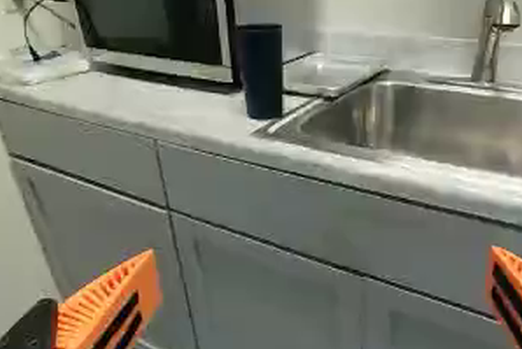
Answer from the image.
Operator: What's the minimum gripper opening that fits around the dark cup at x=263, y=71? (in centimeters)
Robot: 7.6 cm
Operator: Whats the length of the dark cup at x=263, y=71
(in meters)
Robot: 0.159 m
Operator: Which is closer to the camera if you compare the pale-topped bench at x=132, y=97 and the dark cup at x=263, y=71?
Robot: The dark cup
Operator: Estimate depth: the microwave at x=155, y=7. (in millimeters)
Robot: 870 mm
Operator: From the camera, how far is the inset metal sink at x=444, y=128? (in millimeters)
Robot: 941 mm
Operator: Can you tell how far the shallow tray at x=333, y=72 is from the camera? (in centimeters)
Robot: 101.6 cm
